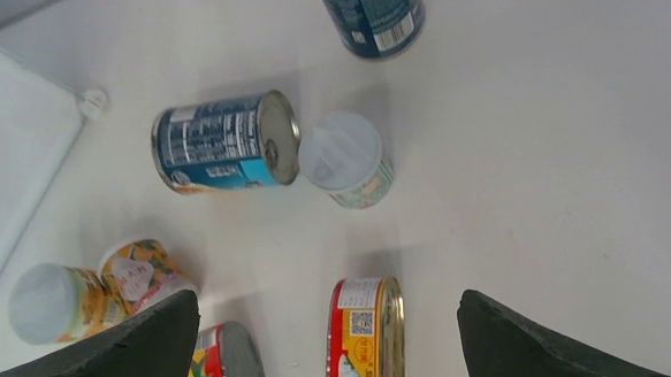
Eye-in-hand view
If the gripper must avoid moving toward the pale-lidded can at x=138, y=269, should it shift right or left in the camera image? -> right
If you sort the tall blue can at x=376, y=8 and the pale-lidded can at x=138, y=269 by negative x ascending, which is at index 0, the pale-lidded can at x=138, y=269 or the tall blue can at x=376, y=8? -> the tall blue can
